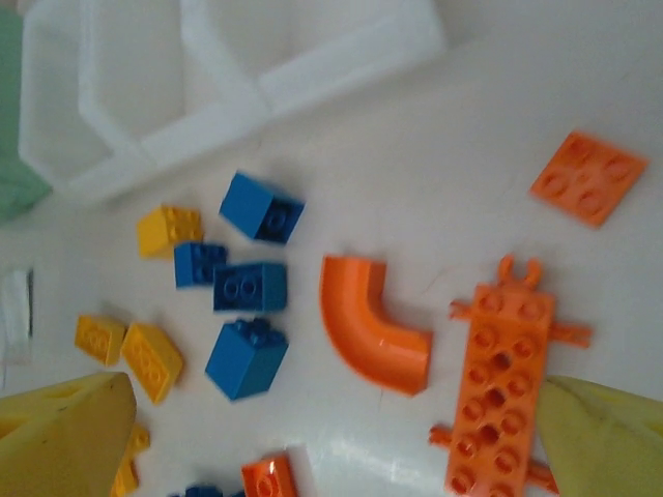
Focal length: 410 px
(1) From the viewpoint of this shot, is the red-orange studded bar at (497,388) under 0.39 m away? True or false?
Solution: True
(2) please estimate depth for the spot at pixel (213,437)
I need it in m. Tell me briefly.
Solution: The spot at pixel (213,437) sits 0.297 m from the camera.
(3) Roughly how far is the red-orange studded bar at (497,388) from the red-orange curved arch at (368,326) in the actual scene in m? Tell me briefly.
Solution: The red-orange studded bar at (497,388) and the red-orange curved arch at (368,326) are 0.070 m apart.
